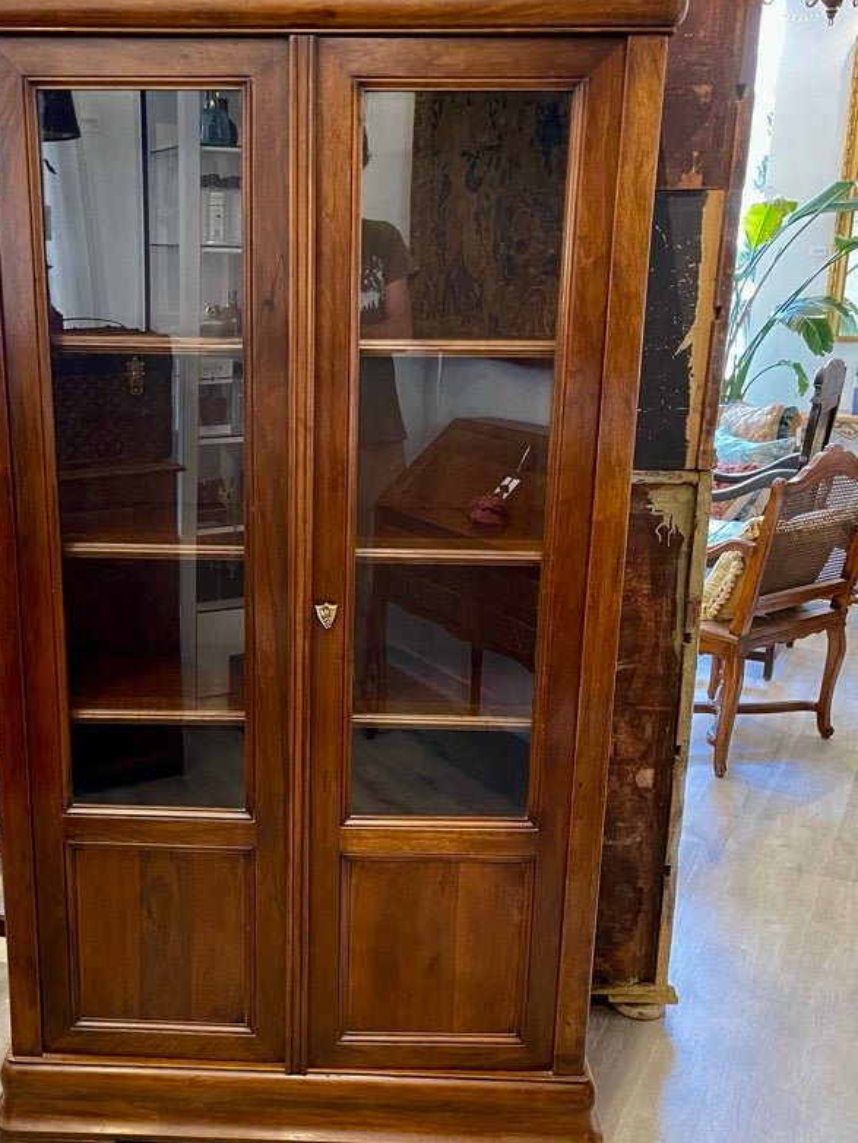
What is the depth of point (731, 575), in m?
3.447
